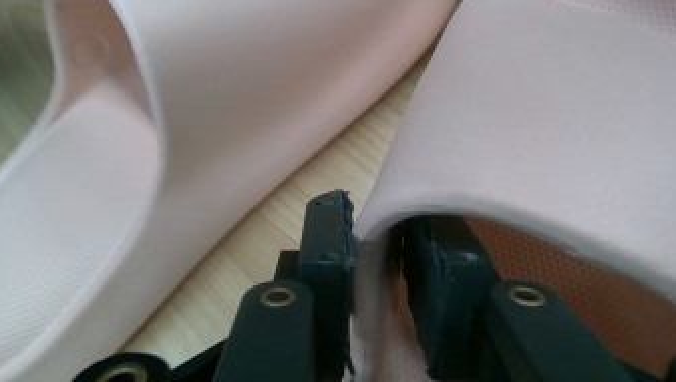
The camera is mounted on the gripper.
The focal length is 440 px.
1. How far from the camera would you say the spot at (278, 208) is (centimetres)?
Depth: 16.8 cm.
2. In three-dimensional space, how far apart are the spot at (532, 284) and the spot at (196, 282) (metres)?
Estimated: 0.127 m.
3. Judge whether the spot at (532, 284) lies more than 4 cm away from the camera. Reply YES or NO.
YES
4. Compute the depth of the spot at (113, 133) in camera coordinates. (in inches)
Roughly 6.7 in.
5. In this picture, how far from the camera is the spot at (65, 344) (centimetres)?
Around 14.3 cm.
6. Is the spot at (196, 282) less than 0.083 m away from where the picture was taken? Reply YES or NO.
NO
